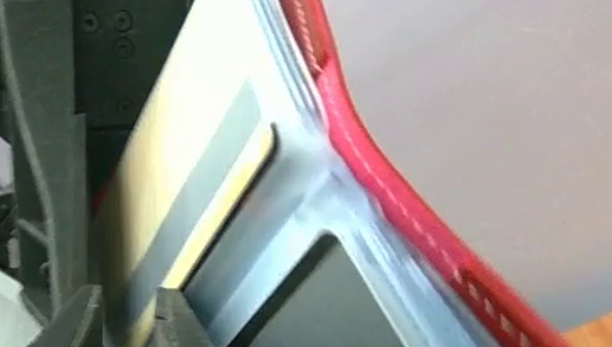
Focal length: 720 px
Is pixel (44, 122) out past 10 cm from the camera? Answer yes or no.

yes

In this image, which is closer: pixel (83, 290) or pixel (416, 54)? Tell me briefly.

That would be pixel (83, 290).

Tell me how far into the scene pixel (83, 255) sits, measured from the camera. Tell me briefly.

I'd estimate 15.7 cm.

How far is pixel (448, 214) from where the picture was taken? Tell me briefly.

Approximately 69.6 cm.

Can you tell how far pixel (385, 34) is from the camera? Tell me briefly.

Somewhere near 62.8 cm.

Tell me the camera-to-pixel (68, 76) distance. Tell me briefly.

Roughly 18.5 cm.

